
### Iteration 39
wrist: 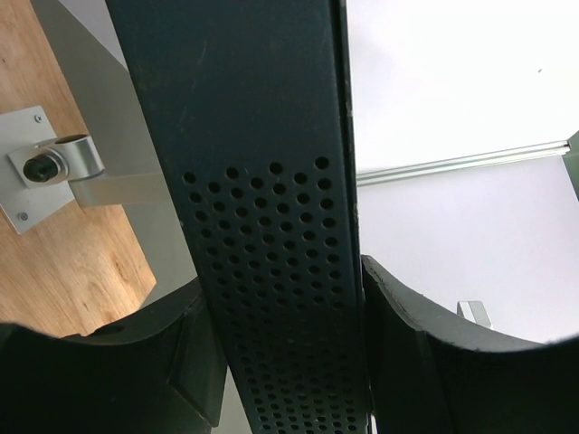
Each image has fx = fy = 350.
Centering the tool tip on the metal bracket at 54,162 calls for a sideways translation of 21.6 cm to the left.

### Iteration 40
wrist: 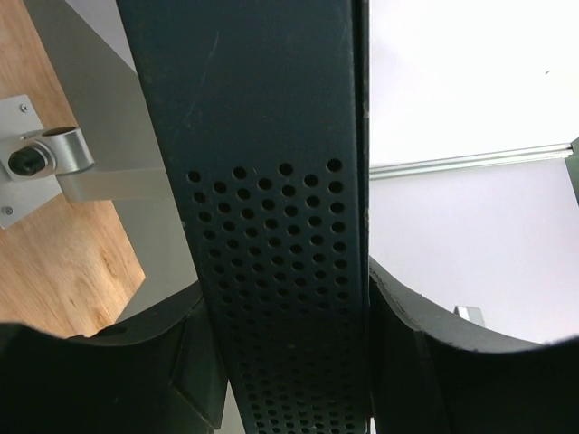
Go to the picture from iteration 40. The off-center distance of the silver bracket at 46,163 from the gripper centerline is 21.8 cm to the left.
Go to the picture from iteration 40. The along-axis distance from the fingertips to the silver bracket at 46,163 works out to 14.9 cm.
